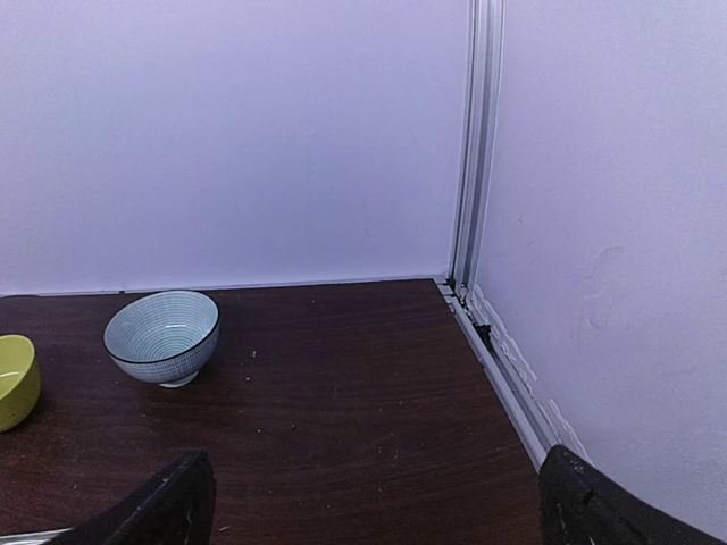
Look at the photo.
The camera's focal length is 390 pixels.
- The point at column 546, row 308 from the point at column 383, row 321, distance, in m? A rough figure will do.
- ~0.18 m
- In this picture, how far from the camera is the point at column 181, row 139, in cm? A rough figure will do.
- About 41 cm.
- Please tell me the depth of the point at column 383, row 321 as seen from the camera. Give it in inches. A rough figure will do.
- Roughly 17 in.
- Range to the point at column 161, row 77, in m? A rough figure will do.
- Somewhere near 0.37 m.
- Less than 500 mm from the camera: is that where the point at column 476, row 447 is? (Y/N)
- Y.
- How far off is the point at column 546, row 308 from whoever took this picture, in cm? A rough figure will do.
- 35 cm, roughly.
